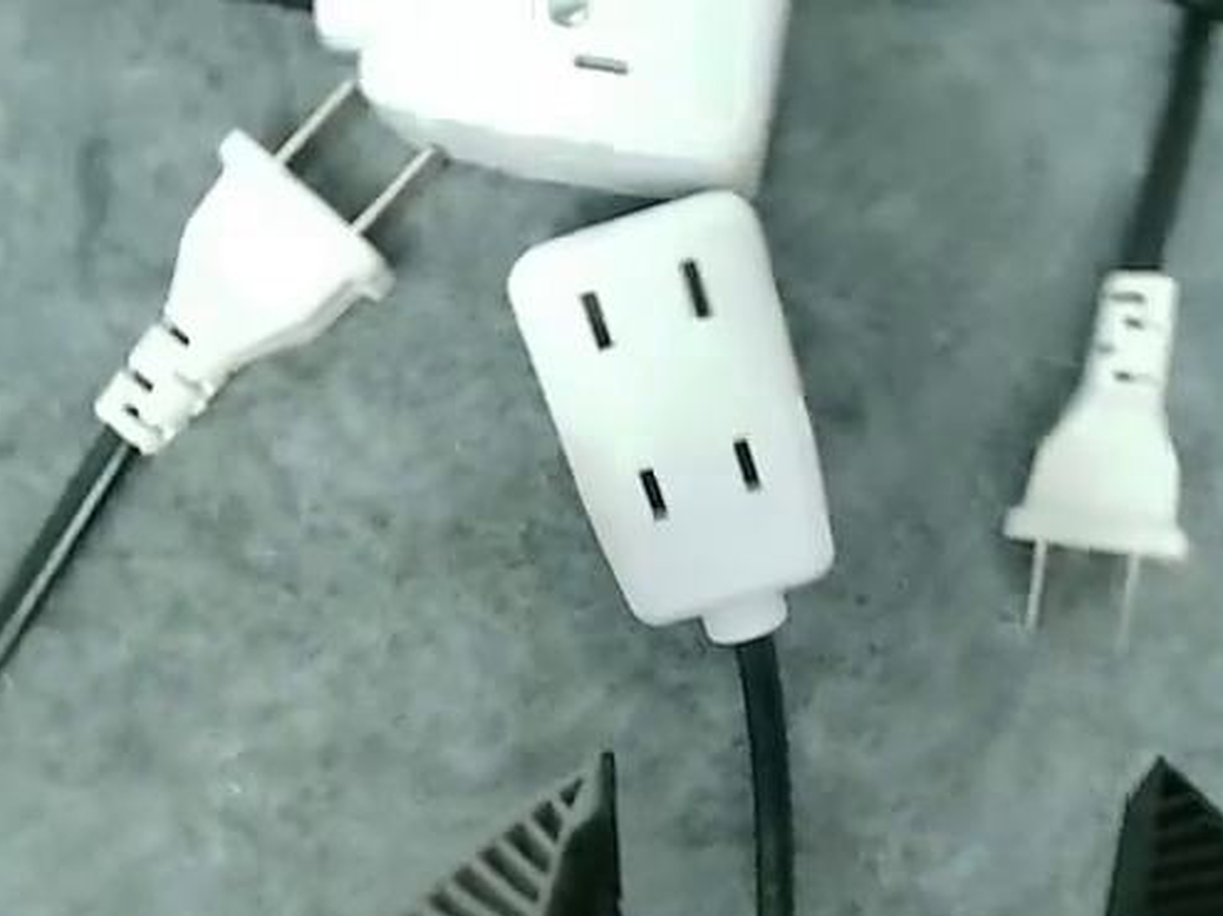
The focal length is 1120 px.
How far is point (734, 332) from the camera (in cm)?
13.7
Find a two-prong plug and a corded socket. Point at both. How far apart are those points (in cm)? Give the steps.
Two-prong plug: pixel (273, 266), depth ≈ 13.9 cm
Corded socket: pixel (630, 97), depth ≈ 13.3 cm
Gap in the image plane ≈ 4.8 cm
Depth gap = 13.9 - 13.3 = 0.6 cm
Straight-line distance = √(gap in the image plane² + depth gap²) = √(4.8² + 0.6²) = 4.8 cm
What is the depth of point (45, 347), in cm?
14.8
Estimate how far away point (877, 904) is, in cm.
16.7
